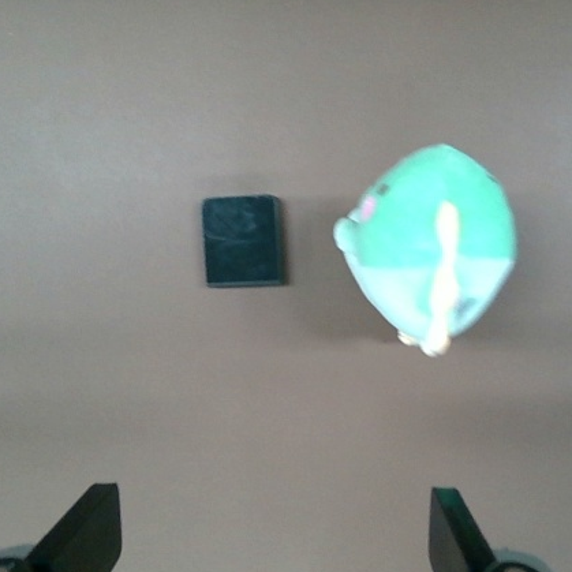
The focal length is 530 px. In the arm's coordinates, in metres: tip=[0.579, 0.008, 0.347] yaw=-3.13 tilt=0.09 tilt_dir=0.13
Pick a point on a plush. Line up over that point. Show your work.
Plush: pixel (434, 246)
Spot straight below the gripper: (332, 323)
Offset right in the image ≈ 0.072 m
Offset up in the image ≈ 0.075 m
Image right, in the arm's axes = (cos(yaw), sin(yaw)) = (cos(-3.13), sin(-3.13)) = (-1.000, -0.012)
Image up, in the arm's axes = (-sin(yaw), cos(yaw)) = (0.012, -1.000)
Move = offset right × image right + offset up × image up = 0.072 × (-1.000, -0.012) + 0.075 × (0.012, -1.000) = (-0.071, -0.076) m
Target = tip + move = (0.579, 0.008) + (-0.071, -0.076) = (0.508, -0.068) m
Length of the move = √((-0.071)² + (-0.076)²) = 0.104 m
Lined up before moving (within 0.02 m)? 0.104 ≥ 0.02, so no
